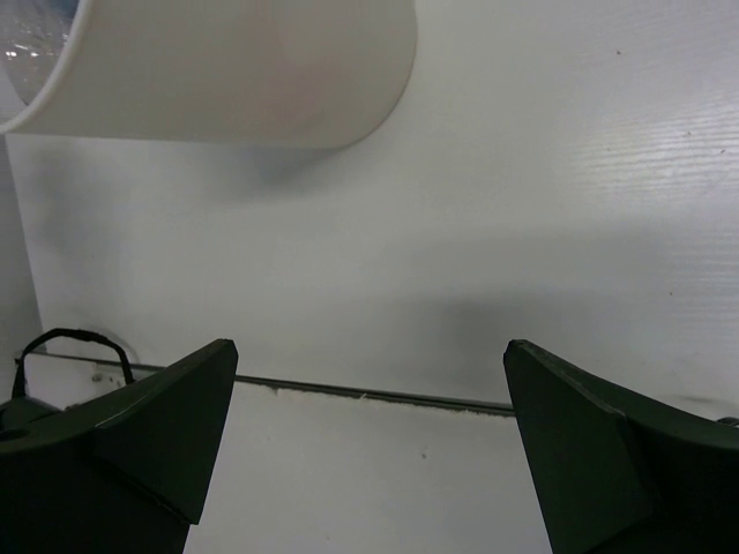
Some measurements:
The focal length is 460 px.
Weighing the surface at 66,388 against the surface at 249,327 for camera distance, the nearer is the surface at 249,327.
Between the surface at 14,320 and the surface at 640,110, the one more in the foreground is the surface at 640,110.
Depth-wise, the surface at 671,217 exceeds the surface at 311,21 by 1.9 inches.
